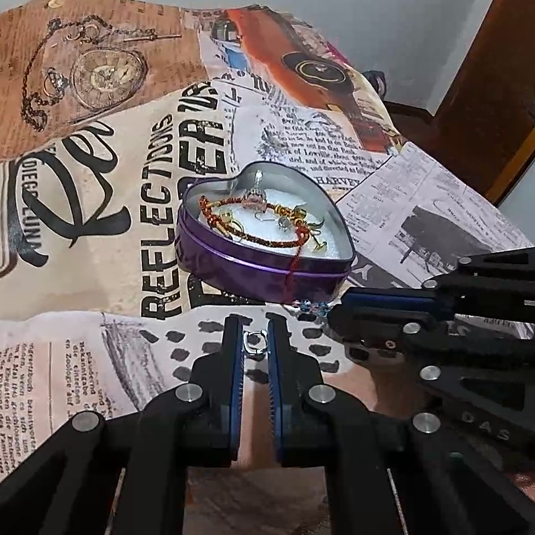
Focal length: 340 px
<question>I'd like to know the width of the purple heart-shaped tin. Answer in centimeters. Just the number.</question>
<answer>10.0</answer>
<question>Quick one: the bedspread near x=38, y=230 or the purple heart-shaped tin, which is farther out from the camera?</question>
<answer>bedspread</answer>
